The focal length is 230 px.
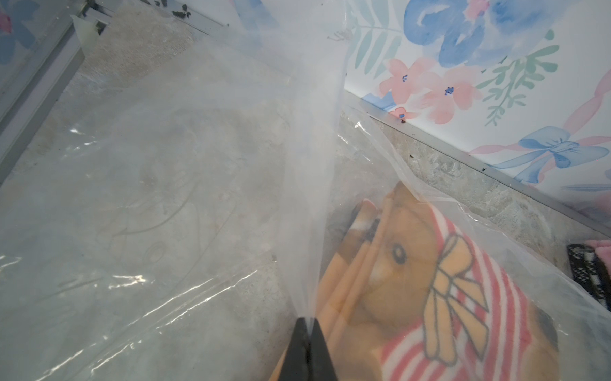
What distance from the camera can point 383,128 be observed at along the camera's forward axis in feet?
1.12

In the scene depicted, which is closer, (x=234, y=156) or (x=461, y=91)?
(x=234, y=156)

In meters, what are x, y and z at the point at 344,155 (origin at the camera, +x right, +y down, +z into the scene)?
(0.050, -0.041, 0.293)

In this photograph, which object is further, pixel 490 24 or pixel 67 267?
pixel 490 24

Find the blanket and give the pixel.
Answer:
(411, 291)

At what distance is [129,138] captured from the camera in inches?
8.32

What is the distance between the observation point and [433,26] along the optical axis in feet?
0.85

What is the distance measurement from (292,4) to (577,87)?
36.6 cm

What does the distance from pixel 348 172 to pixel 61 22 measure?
1.102 ft

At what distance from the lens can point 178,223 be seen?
0.677 feet

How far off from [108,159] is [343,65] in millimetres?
282

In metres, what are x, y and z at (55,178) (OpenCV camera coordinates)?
(-0.200, -0.009, 0.185)

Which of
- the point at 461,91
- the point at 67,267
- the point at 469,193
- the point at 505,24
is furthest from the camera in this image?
the point at 469,193

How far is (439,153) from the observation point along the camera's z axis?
36.4 cm

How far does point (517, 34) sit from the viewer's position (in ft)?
0.82

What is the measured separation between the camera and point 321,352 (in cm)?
7.2

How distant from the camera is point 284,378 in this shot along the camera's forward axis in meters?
0.06

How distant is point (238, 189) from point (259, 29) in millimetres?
196
